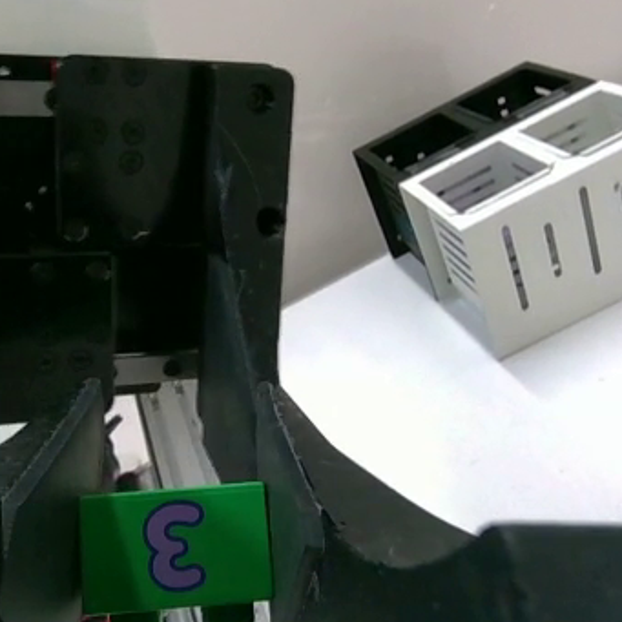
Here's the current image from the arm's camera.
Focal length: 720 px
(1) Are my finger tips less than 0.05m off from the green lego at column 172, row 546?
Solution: Yes
